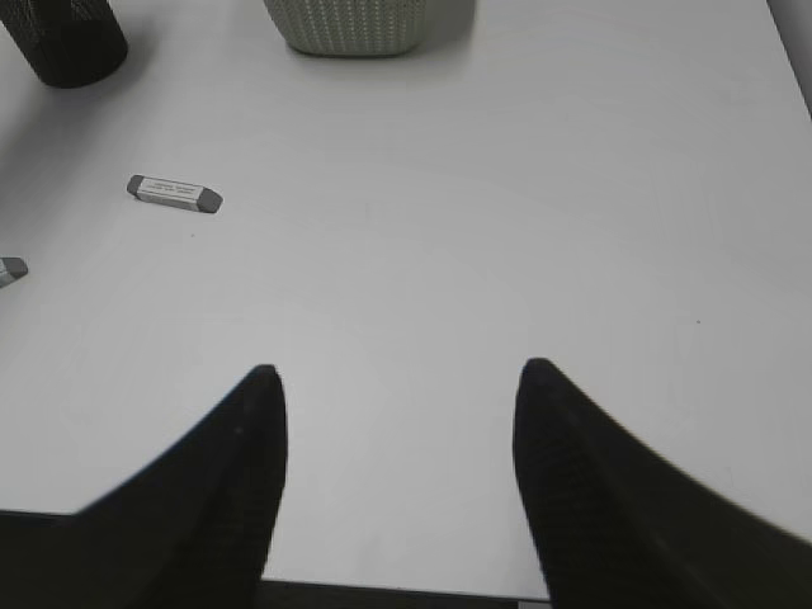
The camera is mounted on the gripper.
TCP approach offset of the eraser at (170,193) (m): 0.332
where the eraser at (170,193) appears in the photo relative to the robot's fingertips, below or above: above
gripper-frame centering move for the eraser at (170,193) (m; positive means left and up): [0.157, -0.053]
